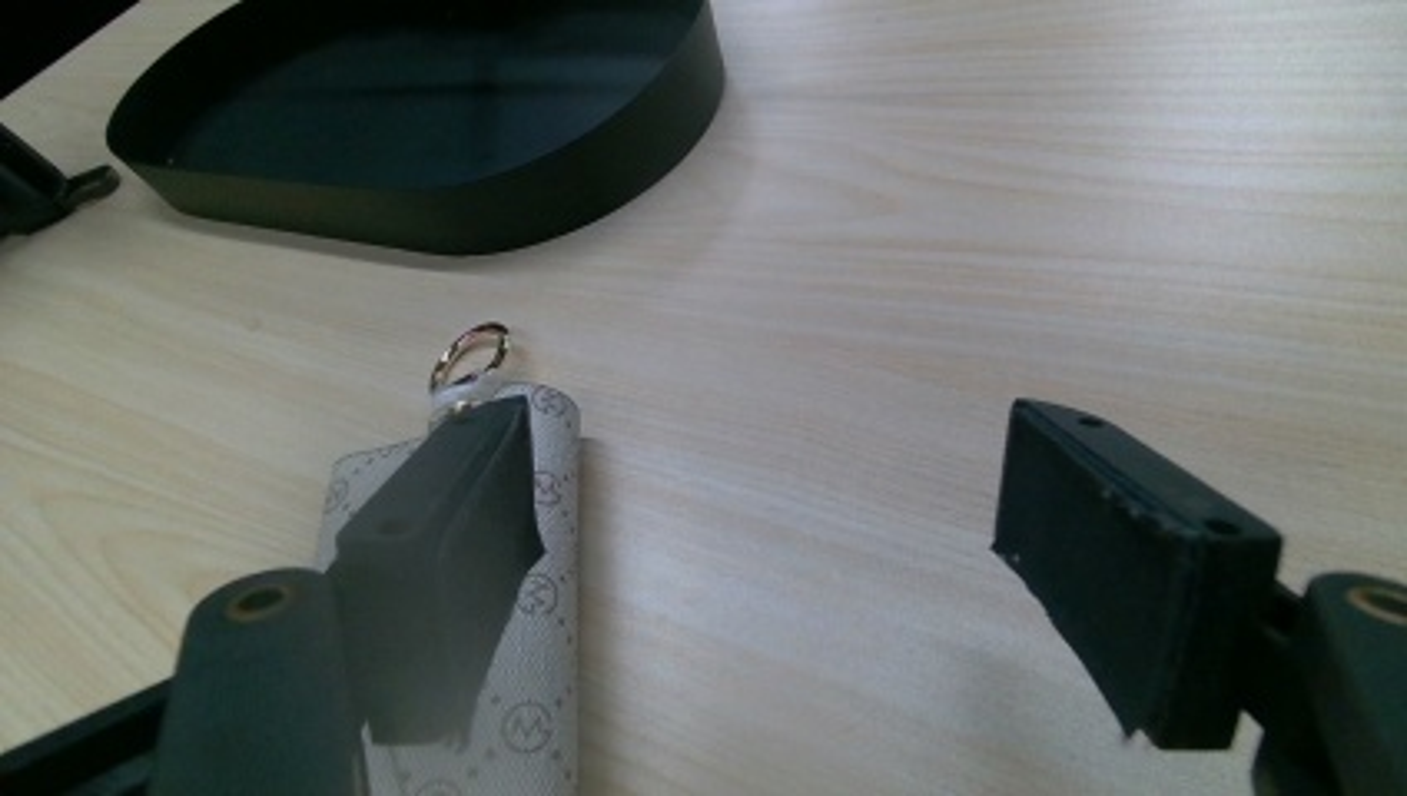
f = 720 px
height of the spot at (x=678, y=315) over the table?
Relative to the table, the height of the spot at (x=678, y=315) is 0.0 cm.
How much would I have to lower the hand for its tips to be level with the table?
The tool tip's height over the table is 5.3 cm.
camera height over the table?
The camera is 14.7 cm above the table.
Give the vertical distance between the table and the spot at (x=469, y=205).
Relative to the table, the height of the spot at (x=469, y=205) is 2.1 cm.
